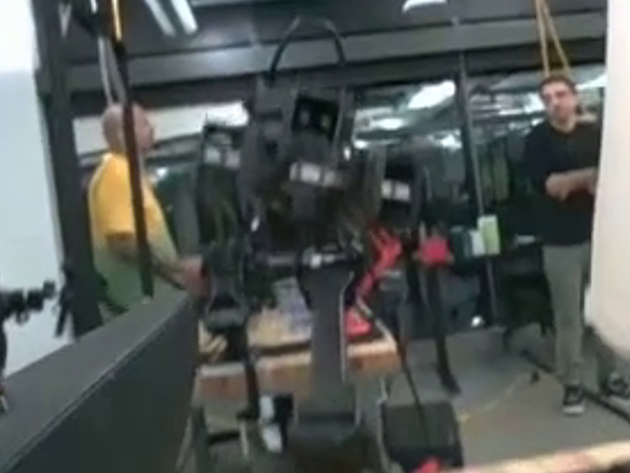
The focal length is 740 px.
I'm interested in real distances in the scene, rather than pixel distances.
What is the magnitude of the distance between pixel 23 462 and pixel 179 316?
0.036 meters

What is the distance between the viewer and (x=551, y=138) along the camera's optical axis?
3.813 m

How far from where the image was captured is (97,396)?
0.076 meters

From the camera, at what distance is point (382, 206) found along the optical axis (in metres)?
0.578

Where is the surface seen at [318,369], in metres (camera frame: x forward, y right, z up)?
(0.829, 0.006, -0.145)

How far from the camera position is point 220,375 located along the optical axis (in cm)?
182.6

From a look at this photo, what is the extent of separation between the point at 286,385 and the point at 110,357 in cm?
176.3

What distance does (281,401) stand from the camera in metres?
1.822

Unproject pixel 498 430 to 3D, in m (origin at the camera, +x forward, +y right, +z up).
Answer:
(3.712, 0.929, -0.972)

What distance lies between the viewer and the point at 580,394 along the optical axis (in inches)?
157.06

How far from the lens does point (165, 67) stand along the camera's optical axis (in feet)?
15.406

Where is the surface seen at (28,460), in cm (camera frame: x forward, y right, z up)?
(6.4, -2.4, -1.9)

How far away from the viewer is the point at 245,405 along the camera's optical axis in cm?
182.6

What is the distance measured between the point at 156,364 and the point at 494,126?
4.884 meters

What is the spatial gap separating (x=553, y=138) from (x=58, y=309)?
100.05 inches

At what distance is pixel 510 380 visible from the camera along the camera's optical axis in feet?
15.240

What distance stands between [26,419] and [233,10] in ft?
16.045

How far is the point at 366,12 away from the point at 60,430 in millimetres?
4931
